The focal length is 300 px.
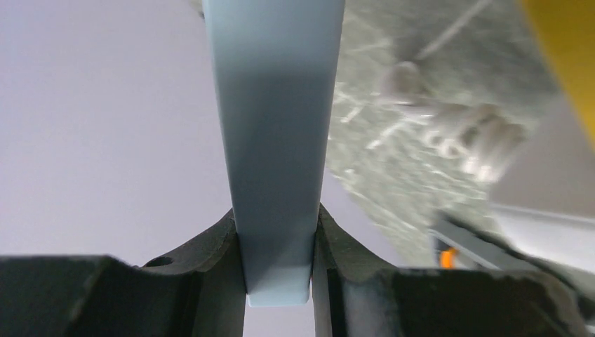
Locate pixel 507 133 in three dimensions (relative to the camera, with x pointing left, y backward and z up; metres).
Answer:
(-0.095, -0.136, 0.017)

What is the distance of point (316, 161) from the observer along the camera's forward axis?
0.268 ft

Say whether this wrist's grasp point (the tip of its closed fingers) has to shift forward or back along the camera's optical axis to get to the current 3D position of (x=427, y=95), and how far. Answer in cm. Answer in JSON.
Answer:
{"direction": "forward", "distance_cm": 6.7}

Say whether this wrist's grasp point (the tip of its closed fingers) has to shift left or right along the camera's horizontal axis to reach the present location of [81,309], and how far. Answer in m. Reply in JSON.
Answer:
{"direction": "left", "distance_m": 0.016}

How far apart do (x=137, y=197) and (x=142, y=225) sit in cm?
4.1

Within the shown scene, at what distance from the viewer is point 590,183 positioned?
9.2 cm

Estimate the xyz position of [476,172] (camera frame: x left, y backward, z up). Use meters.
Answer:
(-0.087, -0.146, -0.001)

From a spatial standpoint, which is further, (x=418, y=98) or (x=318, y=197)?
(x=418, y=98)

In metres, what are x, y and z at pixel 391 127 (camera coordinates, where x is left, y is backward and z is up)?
(-0.087, -0.280, 0.040)

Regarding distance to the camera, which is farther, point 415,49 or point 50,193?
point 50,193

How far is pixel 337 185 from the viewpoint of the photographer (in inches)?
19.96

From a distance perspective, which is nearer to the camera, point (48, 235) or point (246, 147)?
point (246, 147)

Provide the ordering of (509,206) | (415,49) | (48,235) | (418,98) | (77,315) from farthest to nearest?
1. (48,235)
2. (415,49)
3. (418,98)
4. (509,206)
5. (77,315)

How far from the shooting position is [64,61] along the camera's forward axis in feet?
1.47

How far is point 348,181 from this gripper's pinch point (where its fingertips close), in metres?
0.33

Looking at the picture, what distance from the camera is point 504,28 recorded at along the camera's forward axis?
147mm

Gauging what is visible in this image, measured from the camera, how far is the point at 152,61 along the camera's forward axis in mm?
474

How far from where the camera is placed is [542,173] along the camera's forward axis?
0.11m

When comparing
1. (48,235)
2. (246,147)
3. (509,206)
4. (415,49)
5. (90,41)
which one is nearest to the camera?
(246,147)

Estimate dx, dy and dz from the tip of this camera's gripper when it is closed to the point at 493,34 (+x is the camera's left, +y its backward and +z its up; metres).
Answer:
(-0.106, -0.003, 0.087)

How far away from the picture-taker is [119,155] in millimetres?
445

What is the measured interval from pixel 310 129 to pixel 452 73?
155 mm

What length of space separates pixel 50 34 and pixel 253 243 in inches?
21.68

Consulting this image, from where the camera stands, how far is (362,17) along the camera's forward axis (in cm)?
21.6

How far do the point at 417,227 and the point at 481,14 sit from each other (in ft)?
0.91

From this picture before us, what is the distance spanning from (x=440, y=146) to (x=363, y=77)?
12.7cm

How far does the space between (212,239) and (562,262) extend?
0.391 feet
